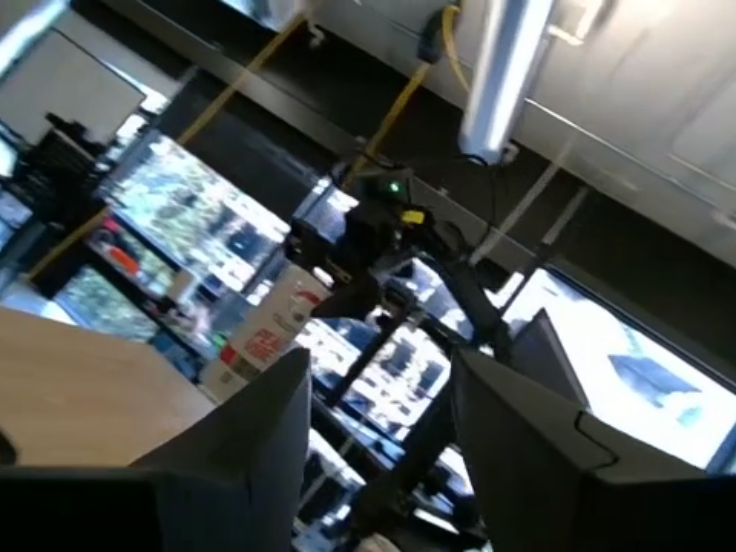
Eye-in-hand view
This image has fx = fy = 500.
- Need to know the nearer one: the spot at (83, 163) or the spot at (236, 261).
- The spot at (83, 163)
- For this image, determine the depth of the spot at (413, 141). Roughly is fine.
- 3.5 m
- I want to know how far the spot at (653, 336) is from the camera. Roughly is fine.
- 3.3 m
- In this picture, how far from the camera is the spot at (503, 233)? Roughly is fine.
- 3.4 m
- At what distance from the camera does the spot at (189, 230) appear? Roughly is fine.
- 3.5 m
